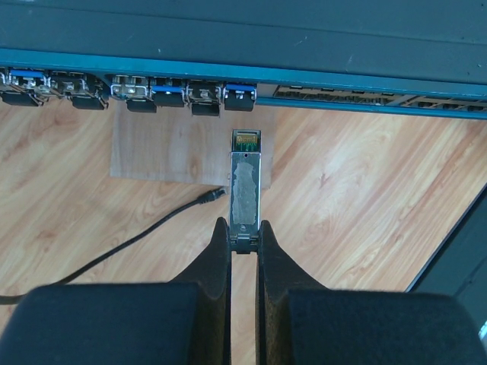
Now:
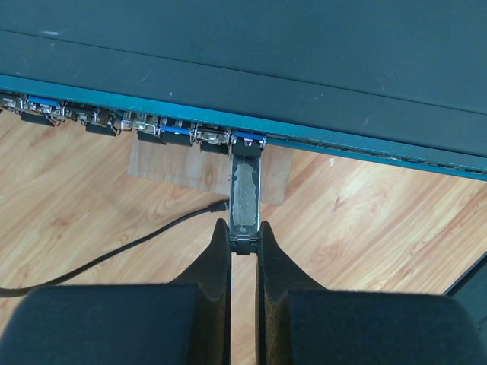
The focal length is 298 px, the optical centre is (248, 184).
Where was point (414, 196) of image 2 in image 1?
[394, 164]
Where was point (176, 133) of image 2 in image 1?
[168, 93]
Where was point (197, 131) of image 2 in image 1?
[188, 88]
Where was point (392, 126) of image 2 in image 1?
[374, 62]
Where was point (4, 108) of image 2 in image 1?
out of view
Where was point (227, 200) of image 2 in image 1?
[215, 190]
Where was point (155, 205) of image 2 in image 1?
[143, 205]
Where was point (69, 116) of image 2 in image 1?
[56, 88]
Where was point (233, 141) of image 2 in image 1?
[225, 95]
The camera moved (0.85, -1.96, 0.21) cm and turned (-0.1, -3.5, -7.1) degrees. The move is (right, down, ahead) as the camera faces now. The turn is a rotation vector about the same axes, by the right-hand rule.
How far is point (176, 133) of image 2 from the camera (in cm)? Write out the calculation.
Match in image 1: (168, 93)
Lens distortion: small
With the camera's turn undone = (168, 93) rotated by (0.1, 3.5, 7.1) degrees = (199, 86)
Disparity in y = 86 - 133 = -47 px
Pixels from centre = 86 - 184 = -98 px
Depth = (focal length * move down - pixels from centre * move ahead) / disparity = (298 * (-1.96) - (-98) * 0.21) / (-47) = (-584.08 - (-20.58)) / (-47) = -563.5 / (-47) = 12.0 cm
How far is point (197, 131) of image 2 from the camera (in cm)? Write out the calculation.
Match in image 1: (188, 88)
Lens distortion: small
With the camera's turn undone = (188, 88) rotated by (0.1, 3.5, 7.1) degrees = (219, 83)
Disparity in y = 83 - 131 = -48 px
Pixels from centre = 83 - 184 = -101 px
Depth = (focal length * move down - pixels from centre * move ahead) / disparity = (298 * (-1.96) - (-101) * 0.21) / (-48) = (-584.08 - (-21.21)) / (-48) = -562.87 / (-48) = 11.7 cm
